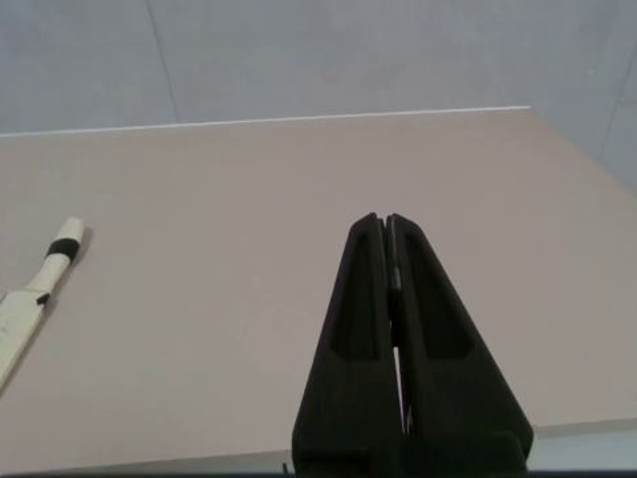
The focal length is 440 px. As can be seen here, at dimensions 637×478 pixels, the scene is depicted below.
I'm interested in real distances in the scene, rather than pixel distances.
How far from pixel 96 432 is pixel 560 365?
1.135 feet

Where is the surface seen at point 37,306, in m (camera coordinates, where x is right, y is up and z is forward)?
(-0.251, -0.060, 0.410)

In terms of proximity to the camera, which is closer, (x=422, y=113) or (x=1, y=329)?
(x=1, y=329)

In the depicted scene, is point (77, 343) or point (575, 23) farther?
point (575, 23)

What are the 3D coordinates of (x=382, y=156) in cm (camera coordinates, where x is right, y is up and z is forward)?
(9.3, 11.9, 62.0)

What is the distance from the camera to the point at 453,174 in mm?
566

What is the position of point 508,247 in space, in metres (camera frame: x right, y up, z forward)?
(0.199, -0.009, 0.439)

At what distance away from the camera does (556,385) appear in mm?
315

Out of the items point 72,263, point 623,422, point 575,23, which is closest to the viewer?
point 623,422

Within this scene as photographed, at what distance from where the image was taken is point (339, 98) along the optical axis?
746 mm

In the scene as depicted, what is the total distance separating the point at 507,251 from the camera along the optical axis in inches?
17.12

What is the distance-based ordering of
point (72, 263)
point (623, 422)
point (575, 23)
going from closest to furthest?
point (623, 422) < point (72, 263) < point (575, 23)

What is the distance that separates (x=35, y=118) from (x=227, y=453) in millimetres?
714

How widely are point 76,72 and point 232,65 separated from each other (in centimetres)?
24.6

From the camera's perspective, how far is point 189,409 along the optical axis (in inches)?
12.57

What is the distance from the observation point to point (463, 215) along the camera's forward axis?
489 millimetres

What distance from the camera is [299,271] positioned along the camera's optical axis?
43.1cm

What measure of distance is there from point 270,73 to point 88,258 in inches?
16.25

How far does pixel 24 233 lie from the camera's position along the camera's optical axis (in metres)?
0.52

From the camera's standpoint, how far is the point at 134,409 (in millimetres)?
324

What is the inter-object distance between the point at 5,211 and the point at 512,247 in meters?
0.60

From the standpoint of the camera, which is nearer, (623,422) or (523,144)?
(623,422)

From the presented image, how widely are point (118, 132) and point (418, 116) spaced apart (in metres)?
0.51
